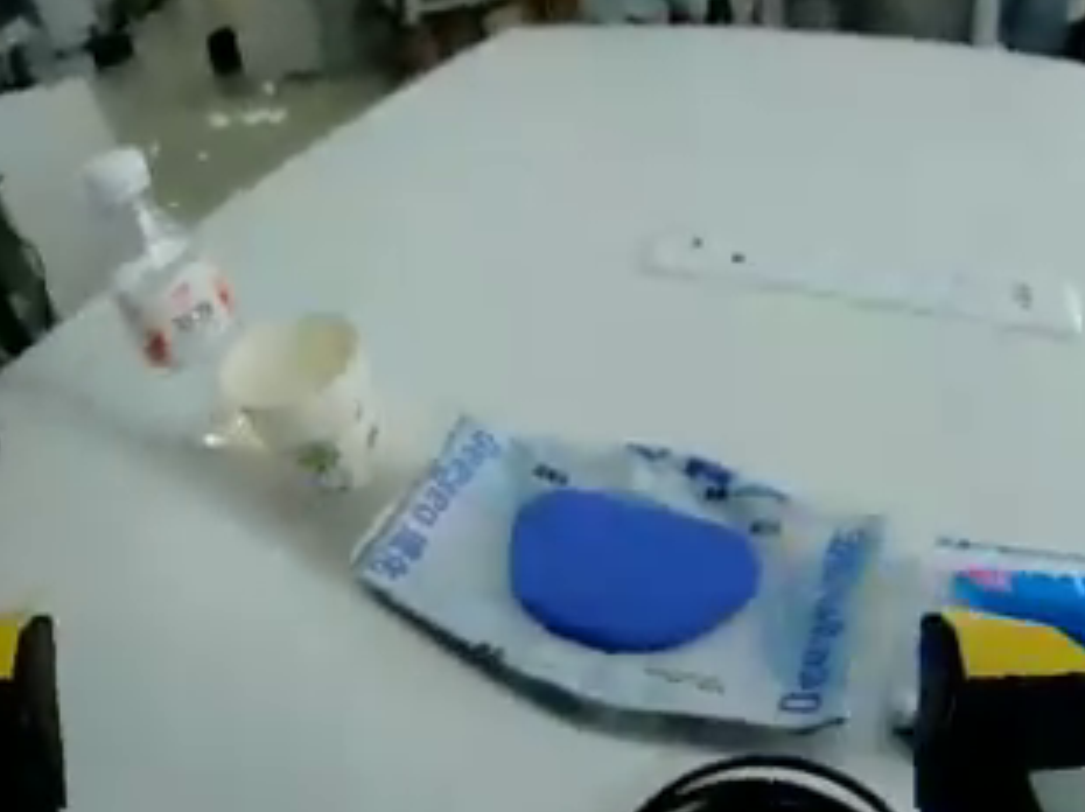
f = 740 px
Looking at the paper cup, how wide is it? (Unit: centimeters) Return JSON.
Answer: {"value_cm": 5.7}
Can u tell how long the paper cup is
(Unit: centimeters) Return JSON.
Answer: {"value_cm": 8.0}
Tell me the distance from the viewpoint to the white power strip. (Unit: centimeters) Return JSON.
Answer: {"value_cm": 38.3}
